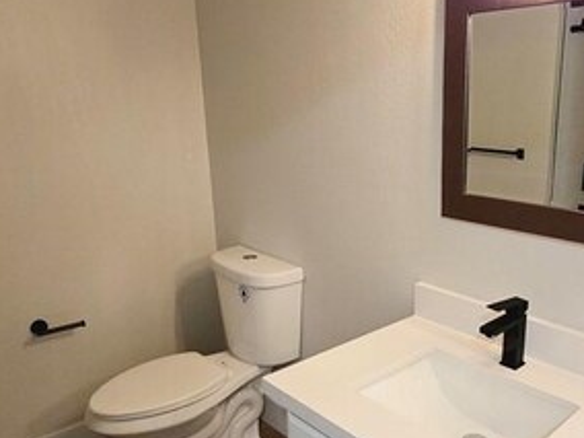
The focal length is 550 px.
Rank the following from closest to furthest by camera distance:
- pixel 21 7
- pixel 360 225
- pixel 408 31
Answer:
1. pixel 408 31
2. pixel 360 225
3. pixel 21 7

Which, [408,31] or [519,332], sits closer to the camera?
[519,332]

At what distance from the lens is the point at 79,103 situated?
2.22 m

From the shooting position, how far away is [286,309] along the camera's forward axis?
2.07 meters

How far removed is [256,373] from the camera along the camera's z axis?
84.2 inches

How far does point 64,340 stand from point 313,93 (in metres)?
1.37

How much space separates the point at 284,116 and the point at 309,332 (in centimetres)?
80

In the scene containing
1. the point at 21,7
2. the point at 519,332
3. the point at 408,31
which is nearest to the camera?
the point at 519,332

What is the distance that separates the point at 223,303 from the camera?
88.5 inches

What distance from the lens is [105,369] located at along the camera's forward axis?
2421 mm

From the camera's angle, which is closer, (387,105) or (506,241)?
(506,241)

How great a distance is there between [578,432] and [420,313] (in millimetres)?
632

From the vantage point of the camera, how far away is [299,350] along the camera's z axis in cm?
214

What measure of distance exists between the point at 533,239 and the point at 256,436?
1507 mm

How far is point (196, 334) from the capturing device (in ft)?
8.56

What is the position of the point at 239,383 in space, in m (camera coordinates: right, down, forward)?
(-0.17, 0.62, 2.10)

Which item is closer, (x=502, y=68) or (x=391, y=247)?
(x=502, y=68)

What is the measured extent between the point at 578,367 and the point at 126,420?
1436mm

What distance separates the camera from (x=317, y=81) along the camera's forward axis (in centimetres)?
182

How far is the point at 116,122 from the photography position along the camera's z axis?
90.4 inches

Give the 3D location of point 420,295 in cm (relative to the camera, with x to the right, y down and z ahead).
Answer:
(38, 22, 155)

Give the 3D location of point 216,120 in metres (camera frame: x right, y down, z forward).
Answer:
(-0.28, -0.40, 2.40)

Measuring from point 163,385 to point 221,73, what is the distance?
1.22 m
